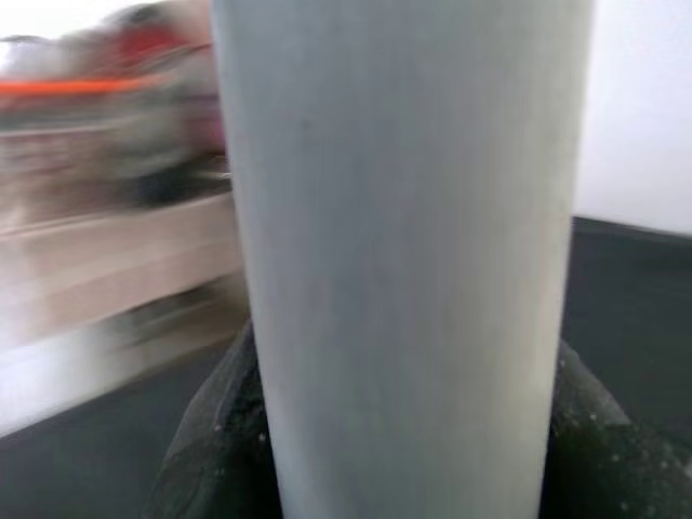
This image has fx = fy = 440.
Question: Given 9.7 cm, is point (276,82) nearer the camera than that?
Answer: Yes

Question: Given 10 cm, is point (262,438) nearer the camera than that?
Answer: Yes

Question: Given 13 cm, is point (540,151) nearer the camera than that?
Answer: Yes

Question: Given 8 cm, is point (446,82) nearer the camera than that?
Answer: Yes

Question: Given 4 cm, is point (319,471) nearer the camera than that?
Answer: No

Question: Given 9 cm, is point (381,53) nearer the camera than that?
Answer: Yes

